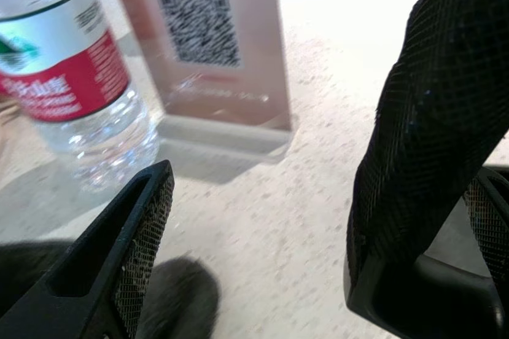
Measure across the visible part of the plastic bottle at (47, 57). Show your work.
Physical size: about 6.3 cm
Edges: (6, 88), (103, 17)
Apparent size = sqrt((103 - 6)^2 + (88 - 17)^2) = 120 px
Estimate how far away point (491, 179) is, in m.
0.110
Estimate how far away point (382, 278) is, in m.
0.101
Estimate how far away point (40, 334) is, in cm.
6.8
